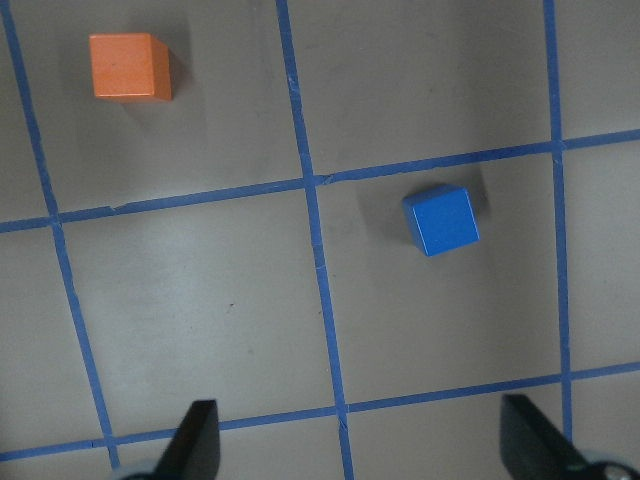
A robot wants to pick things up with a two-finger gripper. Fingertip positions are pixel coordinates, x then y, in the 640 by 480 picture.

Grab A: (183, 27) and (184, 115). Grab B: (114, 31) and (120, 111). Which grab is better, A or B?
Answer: B

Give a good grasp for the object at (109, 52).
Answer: [[133, 26], [138, 115]]

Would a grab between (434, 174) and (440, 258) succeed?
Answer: Yes

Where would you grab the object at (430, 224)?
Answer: [[400, 229], [473, 205]]

